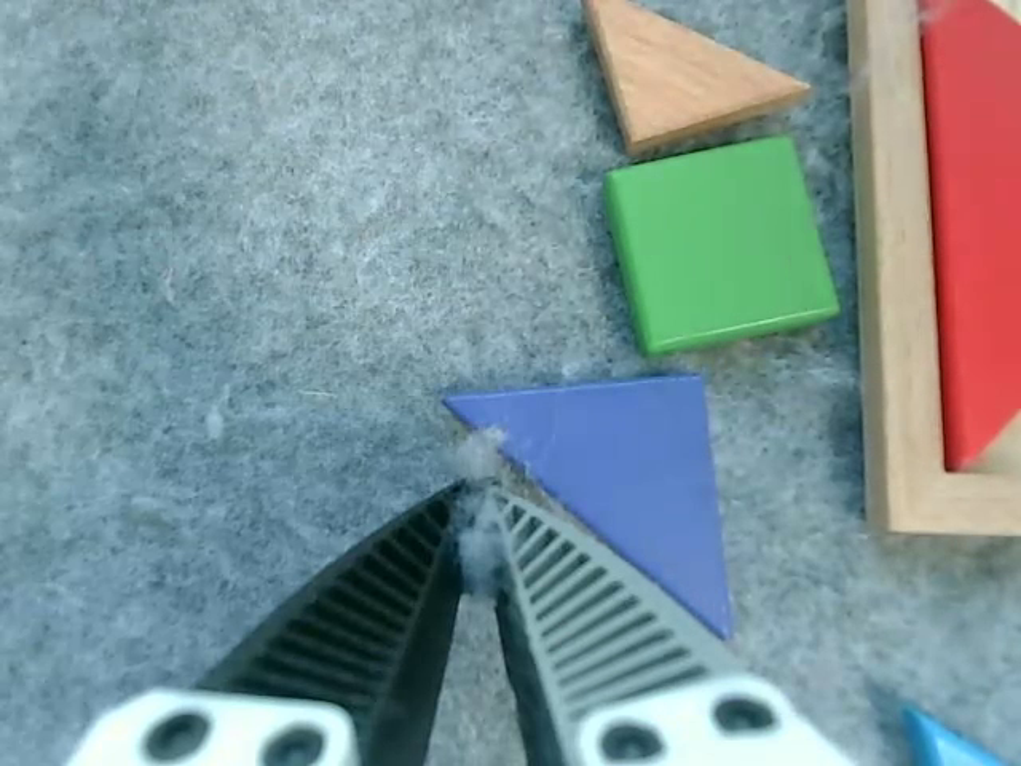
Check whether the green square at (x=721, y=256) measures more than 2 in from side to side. nope
